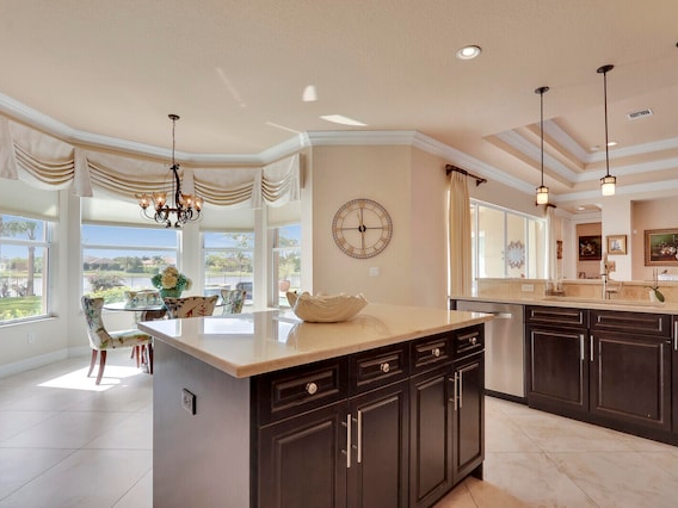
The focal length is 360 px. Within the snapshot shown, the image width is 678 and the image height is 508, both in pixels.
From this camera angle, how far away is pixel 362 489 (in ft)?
4.84

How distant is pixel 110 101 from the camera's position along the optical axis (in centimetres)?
369

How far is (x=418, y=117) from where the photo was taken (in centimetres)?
392

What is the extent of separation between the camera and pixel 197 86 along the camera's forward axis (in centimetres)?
328

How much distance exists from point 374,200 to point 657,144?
4.67 meters

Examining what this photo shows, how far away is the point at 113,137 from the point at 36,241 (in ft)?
5.17

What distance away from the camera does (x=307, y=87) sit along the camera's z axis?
3.29 meters

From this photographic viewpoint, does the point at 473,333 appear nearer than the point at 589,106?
Yes

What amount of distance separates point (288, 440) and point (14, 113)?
4.70 m

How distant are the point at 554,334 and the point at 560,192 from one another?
5.55 m

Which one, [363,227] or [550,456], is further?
[363,227]

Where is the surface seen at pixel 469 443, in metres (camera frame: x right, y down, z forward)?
(0.74, 1.08, 2.05)

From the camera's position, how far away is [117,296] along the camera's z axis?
17.6 ft

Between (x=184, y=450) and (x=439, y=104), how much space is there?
3.52m

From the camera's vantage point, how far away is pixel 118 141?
15.9 ft

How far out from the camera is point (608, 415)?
278 centimetres

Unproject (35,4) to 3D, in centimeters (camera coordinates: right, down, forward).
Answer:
(-188, -155, 230)

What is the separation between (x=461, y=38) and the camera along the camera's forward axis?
8.35ft

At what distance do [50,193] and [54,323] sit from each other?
1637 mm

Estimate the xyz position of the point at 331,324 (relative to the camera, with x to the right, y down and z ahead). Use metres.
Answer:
(-0.04, 0.37, 1.89)

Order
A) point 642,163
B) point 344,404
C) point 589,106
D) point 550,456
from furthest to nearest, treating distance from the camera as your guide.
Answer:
point 642,163 > point 589,106 > point 550,456 > point 344,404

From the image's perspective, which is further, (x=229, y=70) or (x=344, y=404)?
(x=229, y=70)

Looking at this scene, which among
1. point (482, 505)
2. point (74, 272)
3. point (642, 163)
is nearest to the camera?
point (482, 505)
